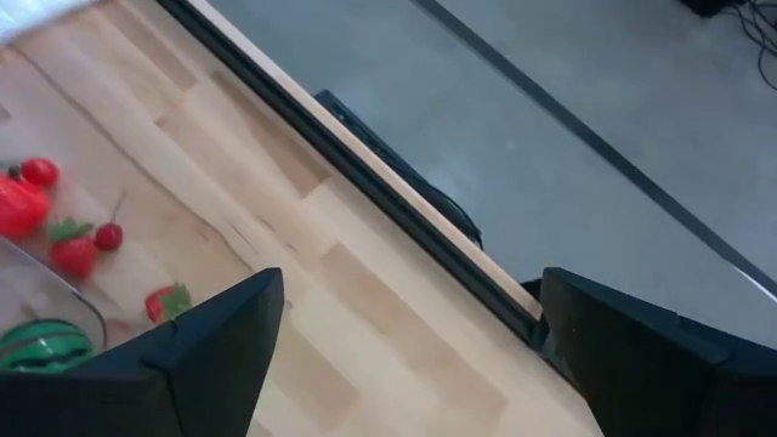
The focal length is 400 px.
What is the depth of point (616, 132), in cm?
161.1
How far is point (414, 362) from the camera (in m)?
0.366
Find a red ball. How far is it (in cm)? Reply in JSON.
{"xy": [109, 237], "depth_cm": 34.0}
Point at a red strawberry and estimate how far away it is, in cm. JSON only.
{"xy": [74, 250], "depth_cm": 32.5}
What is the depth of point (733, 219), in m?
1.581
